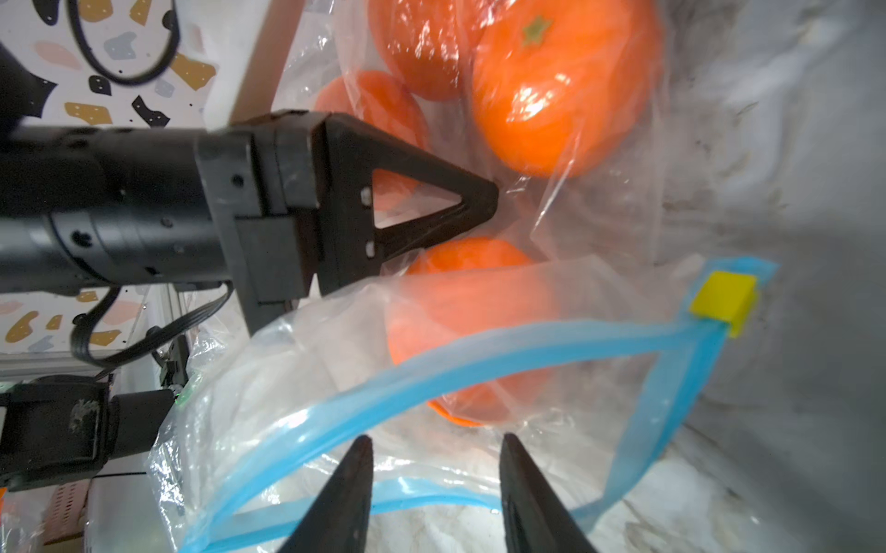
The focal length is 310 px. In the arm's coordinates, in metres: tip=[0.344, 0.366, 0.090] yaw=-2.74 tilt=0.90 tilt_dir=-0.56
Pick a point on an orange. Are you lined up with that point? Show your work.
Orange: at (567, 58)
Going straight down, the gripper lands at: (522, 417)
Gap right in the image ≈ 0.046 m
Gap up in the image ≈ 0.115 m
Image right, in the arm's axes = (cos(yaw), sin(yaw)) = (cos(-2.74), sin(-2.74)) = (-0.920, -0.391)
Image up, in the arm's axes = (-sin(yaw), cos(yaw)) = (0.391, -0.920)
Move = gap right * image right + gap up * image up = 0.046 * (-0.920, -0.391) + 0.115 * (0.391, -0.920) = (0.003, -0.124) m
Goal = tip + move = (0.344, 0.366) + (0.003, -0.124) = (0.347, 0.242) m
Distance to move = sqrt(0.003^2 + (-0.124)^2) = 0.124 m
Lined up (within 0.02 m)? 0.124 >= 0.02, so no
